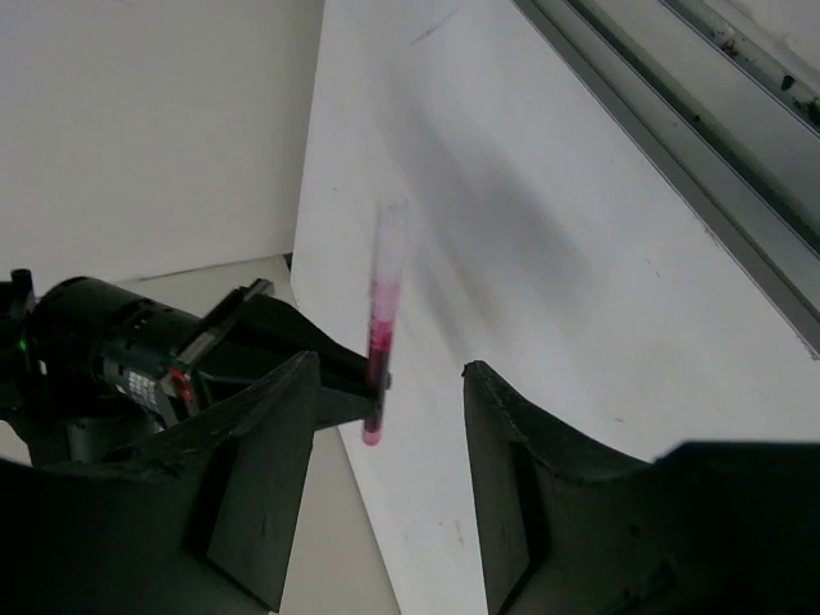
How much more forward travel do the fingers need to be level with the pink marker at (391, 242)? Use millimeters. 39 millimeters
